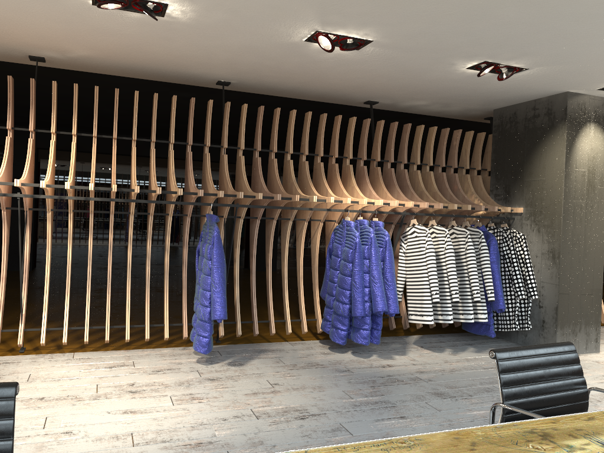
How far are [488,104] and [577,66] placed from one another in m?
1.64

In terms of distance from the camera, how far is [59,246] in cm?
1118

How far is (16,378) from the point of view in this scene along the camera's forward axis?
13.3 ft

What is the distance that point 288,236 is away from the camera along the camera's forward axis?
5.75m

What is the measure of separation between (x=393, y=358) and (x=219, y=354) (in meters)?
1.69

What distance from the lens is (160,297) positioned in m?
8.13

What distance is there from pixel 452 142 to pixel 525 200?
46.8 inches

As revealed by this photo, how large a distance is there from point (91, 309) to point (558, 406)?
6151 millimetres

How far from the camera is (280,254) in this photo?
12965 mm

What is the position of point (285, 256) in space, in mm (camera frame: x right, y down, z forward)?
(-185, 434, 5770)

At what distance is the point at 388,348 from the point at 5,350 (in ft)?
12.2

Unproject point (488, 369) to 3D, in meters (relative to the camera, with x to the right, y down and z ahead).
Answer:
(1.74, 1.42, 4.88)

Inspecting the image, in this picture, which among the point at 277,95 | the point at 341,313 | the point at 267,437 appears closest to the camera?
the point at 267,437

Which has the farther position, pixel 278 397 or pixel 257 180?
pixel 257 180

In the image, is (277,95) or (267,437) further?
(277,95)

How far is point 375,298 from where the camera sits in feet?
16.3

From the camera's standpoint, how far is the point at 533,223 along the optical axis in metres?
5.84

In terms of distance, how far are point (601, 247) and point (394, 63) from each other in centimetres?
311

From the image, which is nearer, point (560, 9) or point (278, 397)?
point (560, 9)

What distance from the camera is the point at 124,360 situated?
4.66m

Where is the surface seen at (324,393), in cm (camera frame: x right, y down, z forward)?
(17, 136, 402)

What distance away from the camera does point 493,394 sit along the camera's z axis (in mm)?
4168

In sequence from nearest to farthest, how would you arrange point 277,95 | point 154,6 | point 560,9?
point 560,9 → point 154,6 → point 277,95
